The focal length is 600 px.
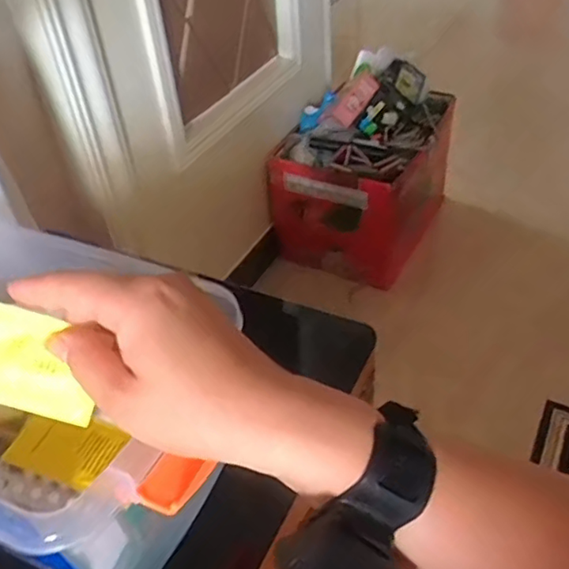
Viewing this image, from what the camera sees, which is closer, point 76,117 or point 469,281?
point 76,117

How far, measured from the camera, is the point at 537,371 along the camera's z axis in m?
1.272

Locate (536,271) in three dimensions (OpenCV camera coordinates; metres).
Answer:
(0.483, -0.024, 1.171)

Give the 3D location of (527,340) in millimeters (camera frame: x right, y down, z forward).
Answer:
(504, 116, 1262)

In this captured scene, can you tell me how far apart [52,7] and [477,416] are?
1158 millimetres

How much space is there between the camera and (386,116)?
124.1 centimetres

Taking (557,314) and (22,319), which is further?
(557,314)

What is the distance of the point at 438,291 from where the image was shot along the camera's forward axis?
1.311 meters

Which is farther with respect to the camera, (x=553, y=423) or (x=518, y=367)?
(x=518, y=367)

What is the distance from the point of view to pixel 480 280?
4.111 ft

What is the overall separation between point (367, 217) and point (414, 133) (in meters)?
0.202

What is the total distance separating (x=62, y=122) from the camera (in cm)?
75.6

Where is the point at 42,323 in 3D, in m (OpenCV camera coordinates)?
(-0.121, 0.020, 0.298)

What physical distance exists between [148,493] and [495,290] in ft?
3.440

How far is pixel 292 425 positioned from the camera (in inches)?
10.33

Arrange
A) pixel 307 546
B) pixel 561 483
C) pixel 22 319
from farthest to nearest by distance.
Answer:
pixel 561 483
pixel 22 319
pixel 307 546

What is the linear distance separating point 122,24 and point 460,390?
1.023 m

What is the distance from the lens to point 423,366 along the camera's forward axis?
1397mm

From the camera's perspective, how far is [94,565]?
373 millimetres

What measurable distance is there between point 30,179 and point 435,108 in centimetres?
92.4

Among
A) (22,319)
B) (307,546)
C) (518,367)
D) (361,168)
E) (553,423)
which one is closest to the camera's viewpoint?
(307,546)

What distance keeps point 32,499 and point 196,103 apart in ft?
2.875

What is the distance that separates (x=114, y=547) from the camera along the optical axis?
1.238 feet
